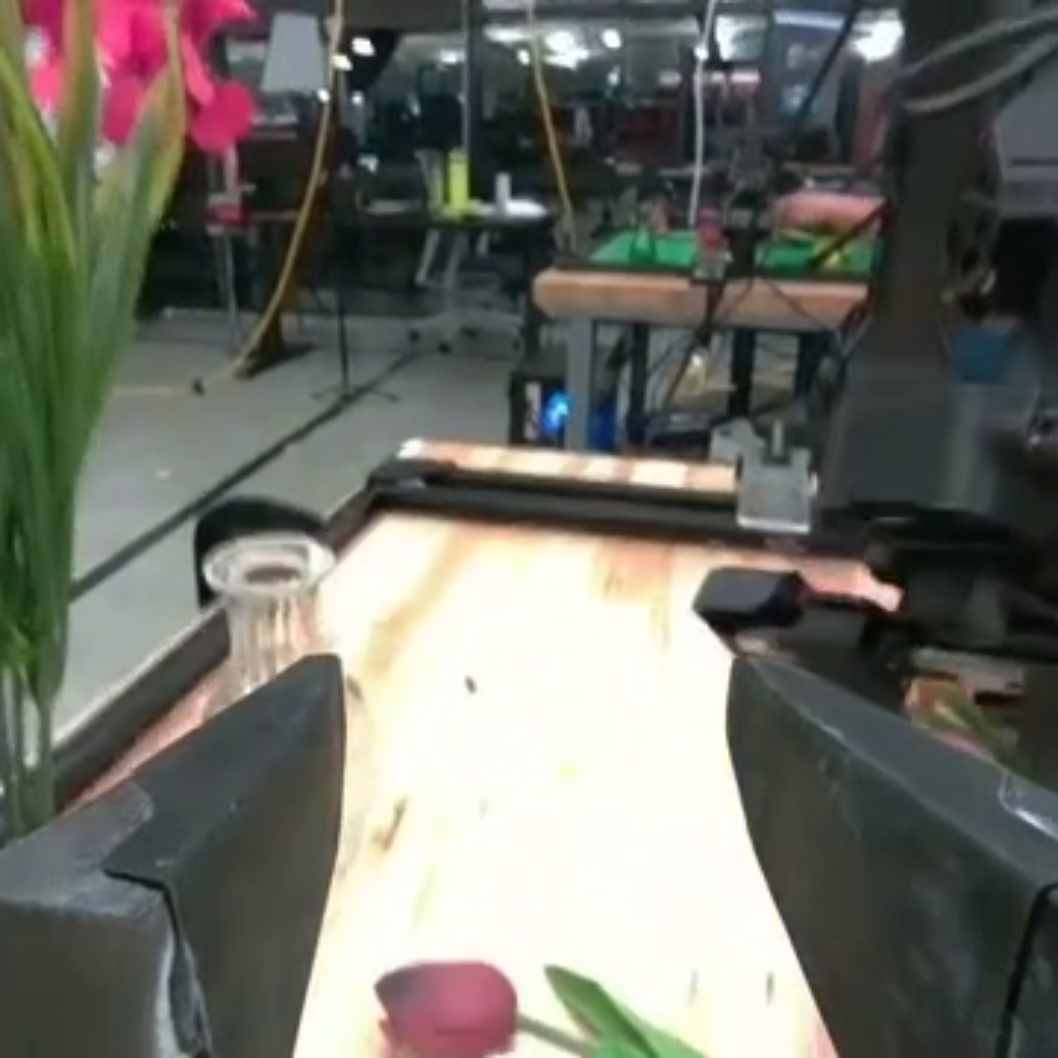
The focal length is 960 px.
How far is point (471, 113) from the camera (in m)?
4.389
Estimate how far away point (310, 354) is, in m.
4.760
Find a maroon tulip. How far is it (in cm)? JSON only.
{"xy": [451, 1000], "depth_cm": 30.7}
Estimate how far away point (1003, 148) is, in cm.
31.5
